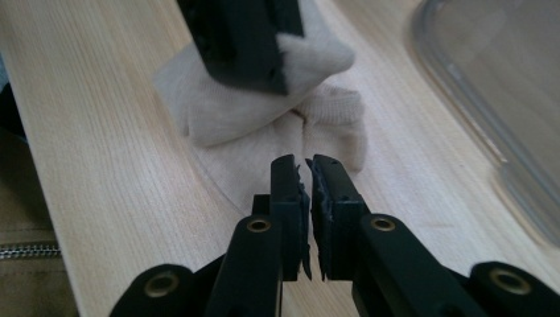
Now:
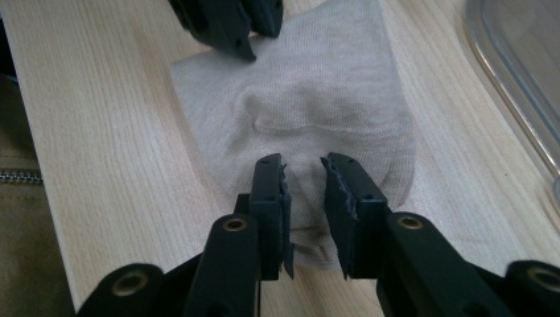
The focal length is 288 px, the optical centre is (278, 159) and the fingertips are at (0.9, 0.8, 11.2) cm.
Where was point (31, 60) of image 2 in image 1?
[32, 100]
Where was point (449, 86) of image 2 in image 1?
[405, 95]
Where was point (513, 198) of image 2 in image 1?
[469, 185]
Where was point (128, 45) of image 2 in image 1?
[121, 80]
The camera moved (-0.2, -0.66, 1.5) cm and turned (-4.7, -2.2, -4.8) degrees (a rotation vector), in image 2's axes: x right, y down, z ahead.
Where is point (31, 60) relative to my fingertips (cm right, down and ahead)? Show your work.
Match in image 1: (32, 100)
Lens distortion: small
With the camera's turn undone = (32, 100) rotated by (4.7, 2.2, 4.8) degrees = (52, 57)
Shift in x = 52 − 31 = 21 px
Pixels from centre = 52 − 278 = -226 px
Depth = (focal length × move right − pixels from centre × move ahead) / shift = (288 × (-0.2) − (-226) × 1.5) / 21 = (-57.6 − (-339)) / 21 = 281.4 / 21 = 13.4 cm
Right of the camera ≈ -11.7 cm
Down from the camera ≈ -4.7 cm
From the fingertips = (right, down, depth) − fingertips = (-11.7, -4.7, 13.4) − (0.9, 0.8, 11.2) = (-12.6, -5.5, 2.2) cm
If I closed now, would that point be between the fingertips? no
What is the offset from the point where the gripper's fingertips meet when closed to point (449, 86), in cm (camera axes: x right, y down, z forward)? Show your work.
Match in image 1: (405, 95)
Lens distortion: small
With the camera's turn undone = (405, 95) rotated by (4.7, 2.2, 4.8) degrees = (427, 80)
Shift in x = 427 − 449 = -22 px
Pixels from centre = 427 − 278 = 149 px
Depth = (focal length × move right − pixels from centre × move ahead) / shift = (288 × (-0.2) − 149 × 1.5) / (-22) = (-57.6 − 223.5) / (-22) = -281.1 / (-22) = 12.8 cm
Right of the camera = (x − centre x) × depth / focal length = (449 − 278) × 12.8 / 288 = 7.6 cm
Down from the camera = (y − centre y) × depth / focal length = (86 − 159) × 12.8 / 288 = -3.2 cm
From the fingertips = (right, down, depth) − fingertips = (7.6, -3.2, 12.8) − (0.9, 0.8, 11.2) = (6.7, -4.0, 1.6) cm
If I closed now, would that point be between the fingertips? no
